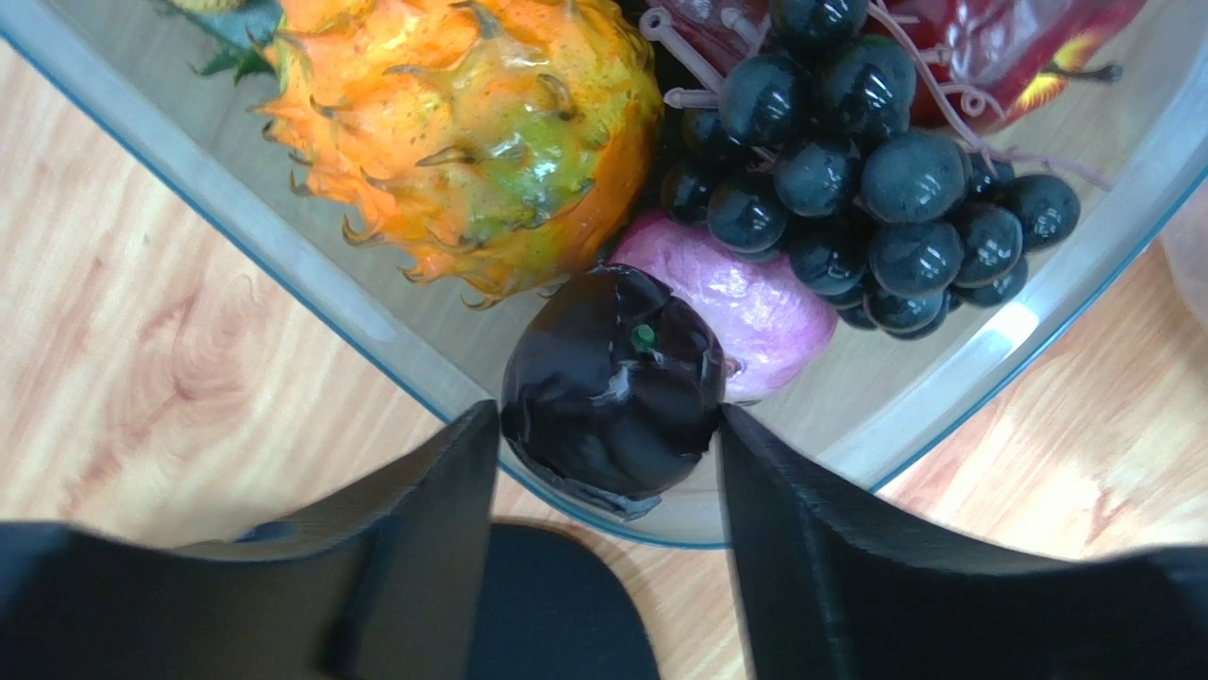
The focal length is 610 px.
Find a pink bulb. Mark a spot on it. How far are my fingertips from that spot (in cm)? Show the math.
Where the fingertips would meet: at (609, 424), depth ≈ 14.9 cm
Pink bulb: at (774, 322), depth ≈ 17.4 cm
Forward = object depth − fingertip depth = 17.4 − 14.9 = 2.5 cm
Right of the fingertips ≈ 4.7 cm
Down from the fingertips ≈ -2.6 cm
Straight-line distance = √(forward² + right² + down²) = √(2.5² + 4.7² + (-2.6)²) = 5.9 cm
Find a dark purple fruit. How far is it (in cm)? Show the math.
Position in the image: (916, 253)
Opposite edges: (870, 264), (963, 255)
Size in the image = √((963 − 870)² + (264 − 255)²) = 93 px
Physical size ≈ 1.8 cm
Depth = focal length × physical size / size in the image = 610 × 1.8 / 93 = 11.8 cm
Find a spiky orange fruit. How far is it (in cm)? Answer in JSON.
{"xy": [467, 111], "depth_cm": 13.6}
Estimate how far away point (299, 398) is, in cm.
26.3
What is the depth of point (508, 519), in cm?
26.3
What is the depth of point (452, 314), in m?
0.191
